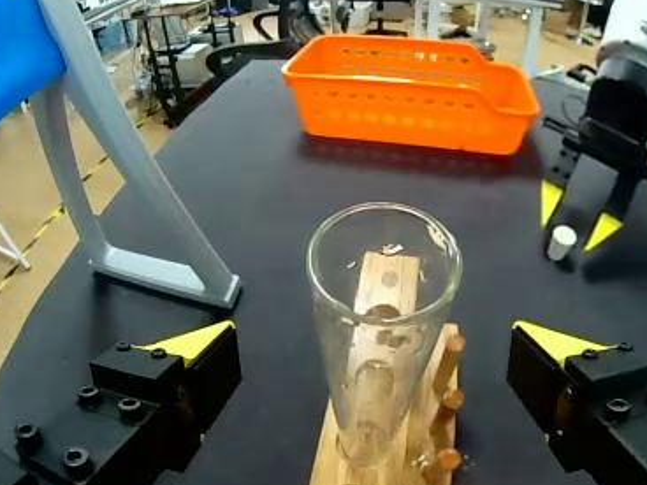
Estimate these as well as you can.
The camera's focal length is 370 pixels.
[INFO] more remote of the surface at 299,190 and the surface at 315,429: surface at 299,190
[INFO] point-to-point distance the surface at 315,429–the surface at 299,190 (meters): 0.235
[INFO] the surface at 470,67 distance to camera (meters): 0.436
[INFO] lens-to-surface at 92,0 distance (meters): 2.518
